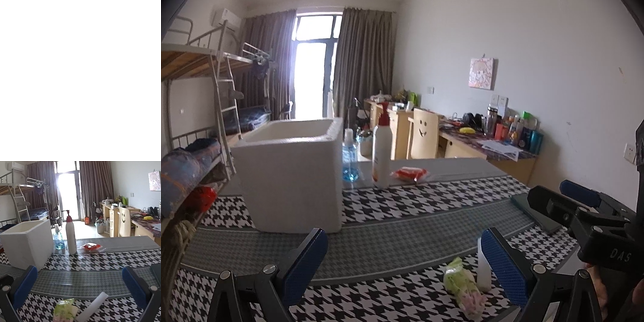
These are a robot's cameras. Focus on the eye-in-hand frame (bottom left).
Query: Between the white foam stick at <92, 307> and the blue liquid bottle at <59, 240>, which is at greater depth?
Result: Probably the blue liquid bottle.
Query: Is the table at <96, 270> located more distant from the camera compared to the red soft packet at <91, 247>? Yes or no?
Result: no
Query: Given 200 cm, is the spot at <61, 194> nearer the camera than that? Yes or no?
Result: no
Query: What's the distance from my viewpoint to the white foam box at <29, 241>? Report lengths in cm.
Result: The camera is 30.7 cm from the white foam box at <29, 241>.
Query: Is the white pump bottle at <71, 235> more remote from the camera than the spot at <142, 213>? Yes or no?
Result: no
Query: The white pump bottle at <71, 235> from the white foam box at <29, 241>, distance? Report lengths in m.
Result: Somewhere around 0.181 m.
